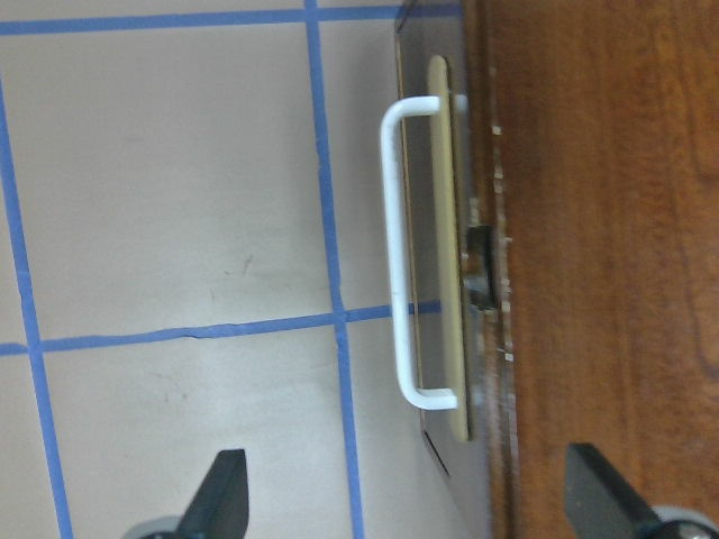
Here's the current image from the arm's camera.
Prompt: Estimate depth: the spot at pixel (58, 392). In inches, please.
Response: 16.6 inches

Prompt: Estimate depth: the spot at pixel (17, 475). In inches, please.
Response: 16.8 inches

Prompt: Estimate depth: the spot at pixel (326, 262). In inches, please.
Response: 17.0 inches

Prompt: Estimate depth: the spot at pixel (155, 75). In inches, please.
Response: 15.8 inches

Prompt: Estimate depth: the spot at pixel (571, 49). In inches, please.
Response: 8.7 inches

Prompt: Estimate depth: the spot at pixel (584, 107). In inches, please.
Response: 8.8 inches

